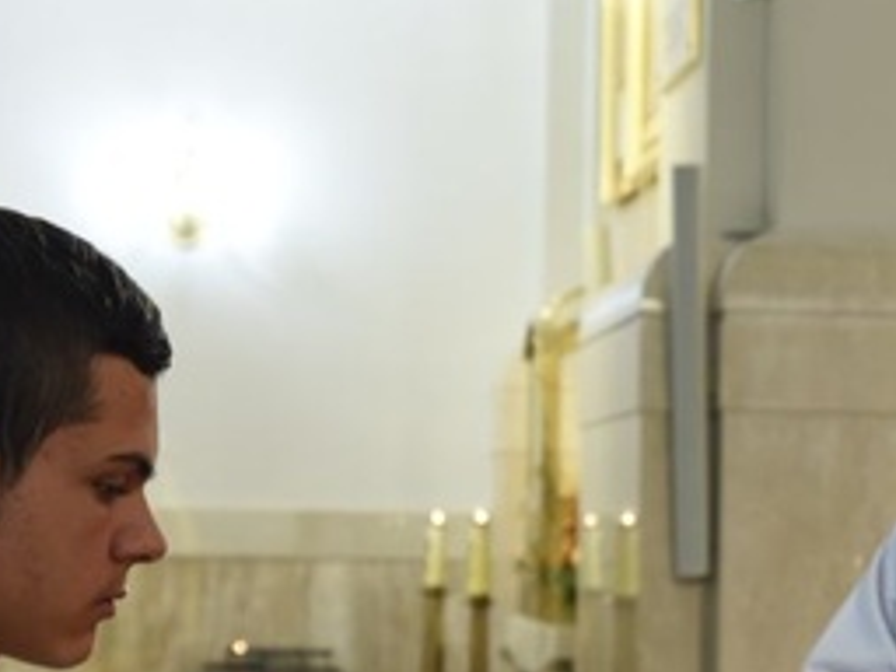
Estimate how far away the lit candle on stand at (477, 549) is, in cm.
937.5
